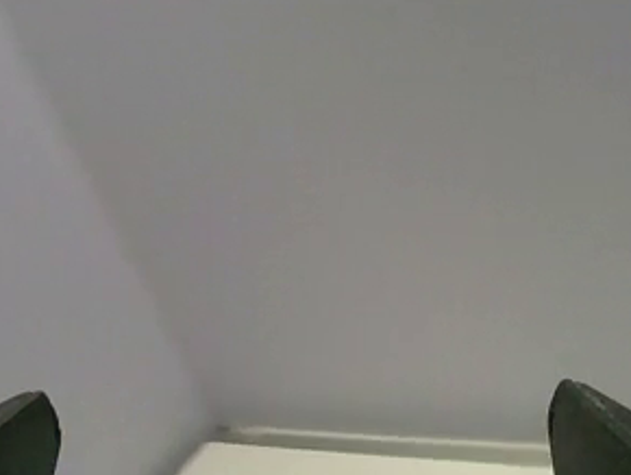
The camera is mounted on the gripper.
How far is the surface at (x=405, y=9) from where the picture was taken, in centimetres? The depth at the surface at (x=405, y=9) is 61.9 centimeters.
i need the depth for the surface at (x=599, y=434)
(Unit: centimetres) Looking through the camera, the surface at (x=599, y=434) is about 12.0 centimeters away.
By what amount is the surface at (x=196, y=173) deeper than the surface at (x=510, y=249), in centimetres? Along the viewing axis, the surface at (x=196, y=173) lies beyond the surface at (x=510, y=249) by 11.9 centimeters.
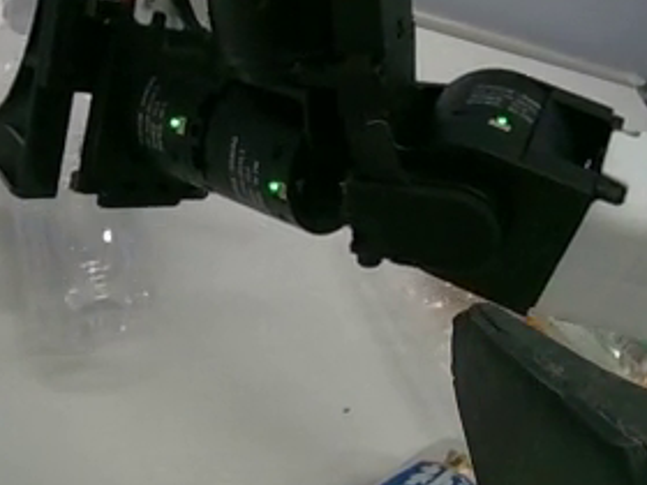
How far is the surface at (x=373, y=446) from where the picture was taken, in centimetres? The depth at the surface at (x=373, y=446) is 53.3 centimeters.
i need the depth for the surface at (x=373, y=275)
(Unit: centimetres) Looking through the camera, the surface at (x=373, y=275) is about 61.8 centimeters away.
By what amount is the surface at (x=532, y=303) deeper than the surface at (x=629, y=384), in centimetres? Along the viewing axis, the surface at (x=532, y=303) lies beyond the surface at (x=629, y=384) by 21.6 centimeters.
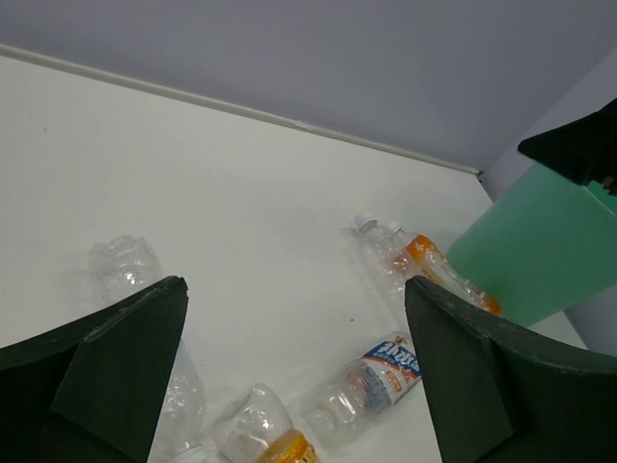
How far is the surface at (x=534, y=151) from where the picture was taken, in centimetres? The depth at the surface at (x=534, y=151) is 38.4 centimeters.
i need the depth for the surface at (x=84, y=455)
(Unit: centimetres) Looking through the camera, the surface at (x=84, y=455) is about 8.1 centimeters away.
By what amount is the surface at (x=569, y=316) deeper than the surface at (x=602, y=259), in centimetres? Along the viewing axis, the surface at (x=569, y=316) lies beyond the surface at (x=602, y=259) by 31.0 centimeters.
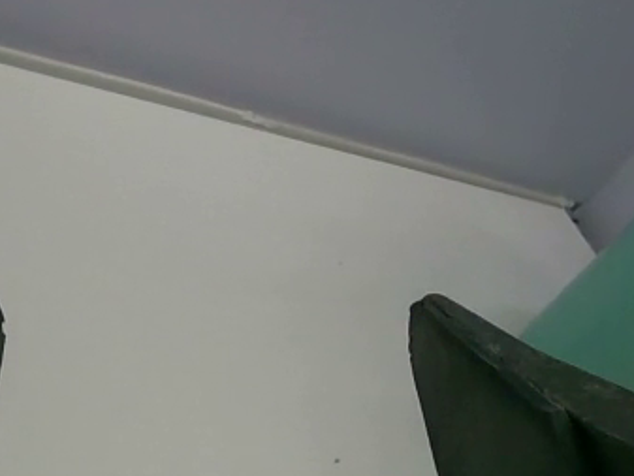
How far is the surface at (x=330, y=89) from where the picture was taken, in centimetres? The depth at the surface at (x=330, y=89) is 84.5 centimeters.
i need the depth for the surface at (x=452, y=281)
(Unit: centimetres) Looking through the camera, the surface at (x=452, y=281) is about 80.1 centimeters away.
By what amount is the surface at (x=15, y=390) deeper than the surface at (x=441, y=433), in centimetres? Along the viewing axis, the surface at (x=15, y=390) lies beyond the surface at (x=441, y=433) by 31.9 centimeters.
